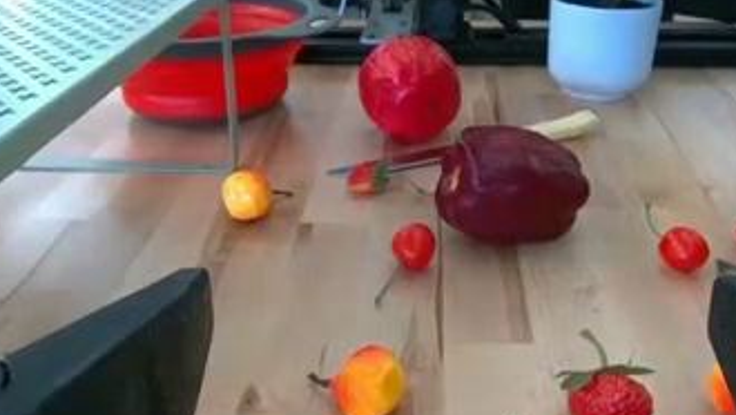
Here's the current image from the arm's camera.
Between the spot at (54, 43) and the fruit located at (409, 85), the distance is 26.9 cm.
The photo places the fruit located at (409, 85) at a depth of 52.9 cm.
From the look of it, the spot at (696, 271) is 40.7 cm from the camera.
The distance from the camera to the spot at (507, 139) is 42.8 cm.
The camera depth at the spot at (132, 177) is 51.6 cm.
